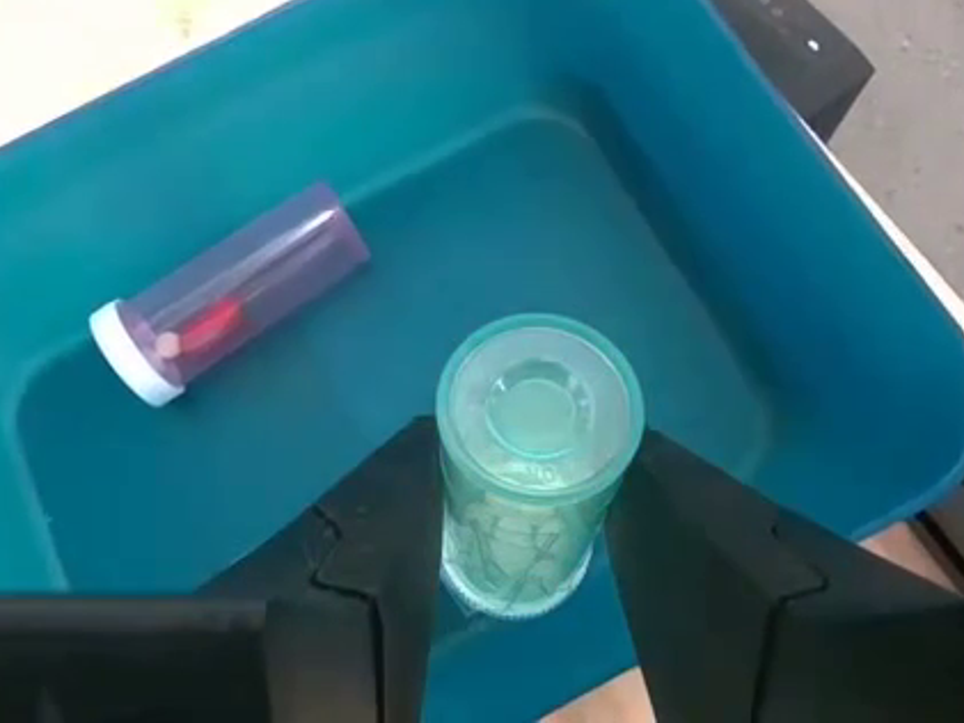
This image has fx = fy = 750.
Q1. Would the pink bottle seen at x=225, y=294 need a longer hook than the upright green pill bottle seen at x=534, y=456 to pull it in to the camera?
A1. Yes.

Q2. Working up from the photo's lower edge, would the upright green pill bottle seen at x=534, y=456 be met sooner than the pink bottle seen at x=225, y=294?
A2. Yes.

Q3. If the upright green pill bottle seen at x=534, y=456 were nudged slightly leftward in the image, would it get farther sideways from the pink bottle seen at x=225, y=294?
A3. No.

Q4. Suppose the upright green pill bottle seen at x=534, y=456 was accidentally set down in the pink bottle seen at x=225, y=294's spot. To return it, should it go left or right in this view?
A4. Right.

